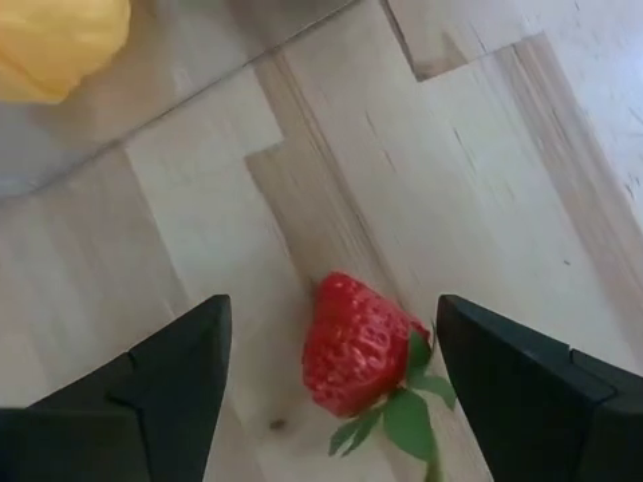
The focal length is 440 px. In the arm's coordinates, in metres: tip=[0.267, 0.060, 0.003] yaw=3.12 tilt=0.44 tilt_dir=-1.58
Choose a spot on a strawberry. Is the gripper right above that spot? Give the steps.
Strawberry: pixel (356, 347)
Where the gripper would land: (347, 315)
Error right in the image ≈ 0.002 m
Error up in the image ≈ -0.006 m
Image right, in the arm's axes = (cos(yaw), sin(yaw)) = (cos(3.12), sin(3.12)) = (-1.000, 0.022)
Image up, in the arm's axes = (-sin(yaw), cos(yaw)) = (-0.022, -1.000)
Move = error right × image right + error up × image up = 0.002 × (-1.000, 0.022) + (-0.006) × (-0.022, -1.000) = (-0.002, 0.006) m
Target = tip + move = (0.267, 0.060) + (-0.002, 0.006) = (0.265, 0.066) m
Length of the move = √((-0.002)² + 0.006²) = 0.006 m
Lined up (within 0.02 m)? 0.006 < 0.02, so yes
